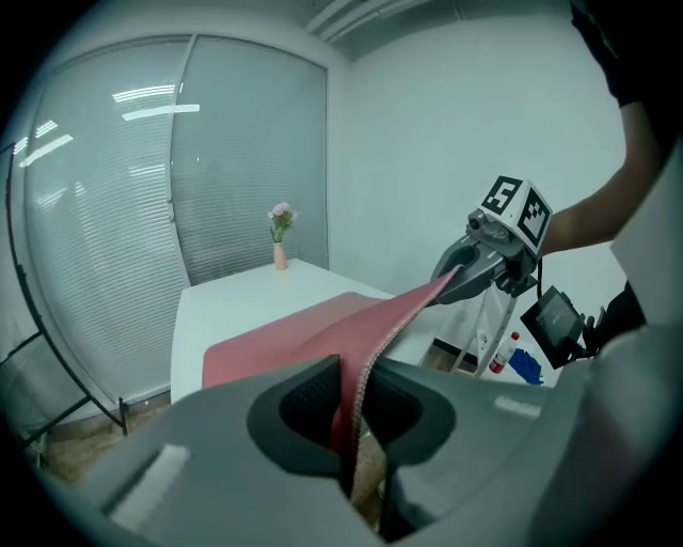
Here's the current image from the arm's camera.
Comparing how far the surface at column 390, row 290 and the surface at column 225, row 240 are from the camera, the nearer is the surface at column 225, row 240.
The z-distance from the camera to the surface at column 337, row 228 is 152.2 centimetres.
Relative to the camera, the surface at column 404, row 272 sits at a depth of 119.9 centimetres.
Seen from the camera, the surface at column 327, row 251 lies at a depth of 149.2 centimetres.
